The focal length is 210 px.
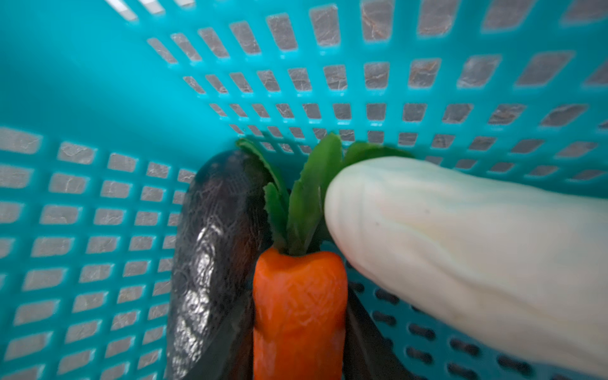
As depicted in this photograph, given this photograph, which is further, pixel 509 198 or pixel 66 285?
pixel 66 285

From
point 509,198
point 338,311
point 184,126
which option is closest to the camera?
point 509,198

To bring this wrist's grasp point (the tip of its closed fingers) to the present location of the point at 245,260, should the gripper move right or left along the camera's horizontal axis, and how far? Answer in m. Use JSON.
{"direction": "left", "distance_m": 0.021}

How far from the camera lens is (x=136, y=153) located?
93mm

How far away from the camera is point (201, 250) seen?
0.280 feet

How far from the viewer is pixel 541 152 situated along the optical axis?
6.3cm

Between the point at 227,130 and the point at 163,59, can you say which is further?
the point at 227,130

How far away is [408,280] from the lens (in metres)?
0.06

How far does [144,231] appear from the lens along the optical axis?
0.10 metres

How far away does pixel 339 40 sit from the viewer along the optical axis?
0.05m

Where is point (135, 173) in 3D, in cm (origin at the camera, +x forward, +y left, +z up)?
(9.4, 7.2, 0.3)

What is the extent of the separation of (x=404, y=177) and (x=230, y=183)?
0.07 meters

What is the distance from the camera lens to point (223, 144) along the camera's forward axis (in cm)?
11.1

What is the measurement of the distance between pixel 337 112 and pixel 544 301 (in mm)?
66

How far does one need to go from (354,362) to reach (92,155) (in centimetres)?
11.9

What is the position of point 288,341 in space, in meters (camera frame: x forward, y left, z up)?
(0.068, 0.003, -0.048)

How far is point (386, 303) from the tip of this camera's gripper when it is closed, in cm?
4.2

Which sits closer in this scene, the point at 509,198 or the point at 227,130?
the point at 509,198

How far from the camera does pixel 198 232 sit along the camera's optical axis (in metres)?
0.09

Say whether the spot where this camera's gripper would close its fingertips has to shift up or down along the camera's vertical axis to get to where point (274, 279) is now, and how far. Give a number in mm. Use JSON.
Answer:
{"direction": "up", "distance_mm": 20}

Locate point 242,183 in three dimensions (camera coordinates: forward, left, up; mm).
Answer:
(91, 24, -1)

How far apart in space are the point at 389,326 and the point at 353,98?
9.4 centimetres

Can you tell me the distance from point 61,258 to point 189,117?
6.8 cm

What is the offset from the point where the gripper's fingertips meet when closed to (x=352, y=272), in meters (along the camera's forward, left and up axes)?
(0.010, -0.027, 0.009)

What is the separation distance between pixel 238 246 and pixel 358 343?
5.3 centimetres

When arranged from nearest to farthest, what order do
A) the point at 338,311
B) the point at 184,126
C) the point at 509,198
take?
the point at 509,198
the point at 338,311
the point at 184,126

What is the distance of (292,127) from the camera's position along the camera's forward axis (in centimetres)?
8.6
